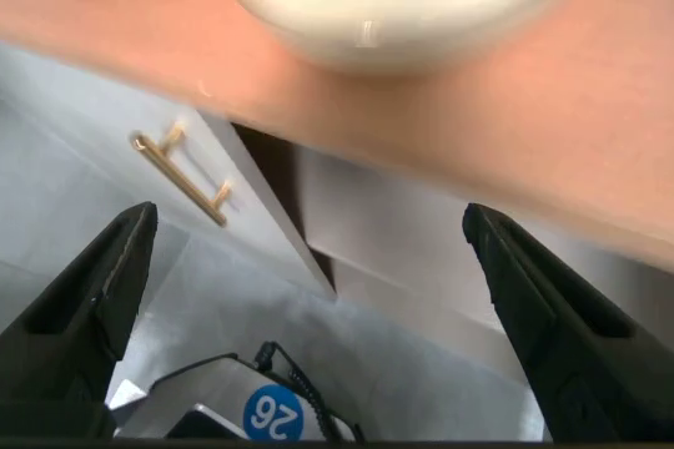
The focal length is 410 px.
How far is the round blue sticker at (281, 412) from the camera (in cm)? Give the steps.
True size ≈ 9.6 cm
Endpoints: (245, 412), (302, 412)
Apparent size = 302 − 245 = 57 px
Distance = focal length × true size / apparent size = 410 × 9.6 / 57 = 69.1 cm
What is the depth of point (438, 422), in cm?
75.6
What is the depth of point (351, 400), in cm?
81.4
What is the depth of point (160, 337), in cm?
98.8
